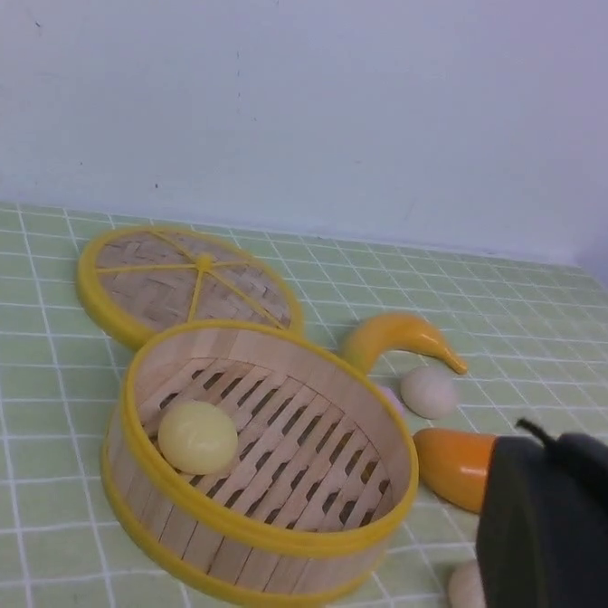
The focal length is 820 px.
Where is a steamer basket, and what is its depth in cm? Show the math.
Pixel: (267, 532)
Edges: (121, 397), (390, 536)
Span in pixels = √((390 - 121)² + (536 - 397)²) = 303 px
Actual span ≈ 19.4 cm
Depth = focal length · actual span / span in pixels = 820 · 19.4 / 303 = 52.5 cm
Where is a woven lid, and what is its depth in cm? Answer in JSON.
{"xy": [162, 276], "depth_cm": 75.1}
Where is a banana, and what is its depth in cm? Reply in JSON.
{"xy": [395, 330], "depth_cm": 81.6}
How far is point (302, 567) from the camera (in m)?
0.50
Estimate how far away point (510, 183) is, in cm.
106.3
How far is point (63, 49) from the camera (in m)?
0.75
